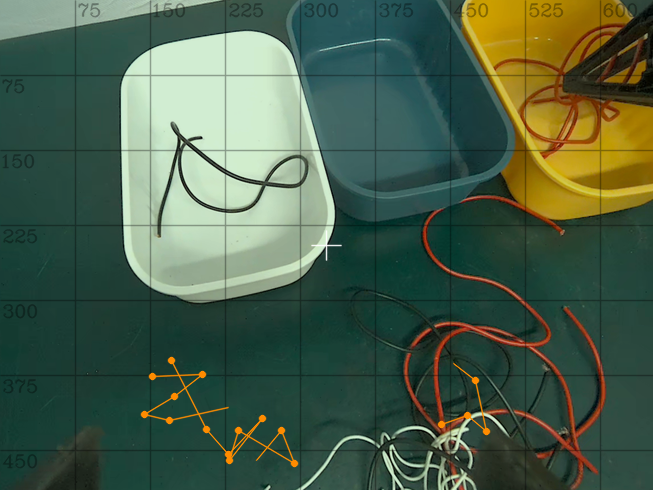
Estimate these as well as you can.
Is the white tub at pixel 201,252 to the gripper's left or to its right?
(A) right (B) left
B
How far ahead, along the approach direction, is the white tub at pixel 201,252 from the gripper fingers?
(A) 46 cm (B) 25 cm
B
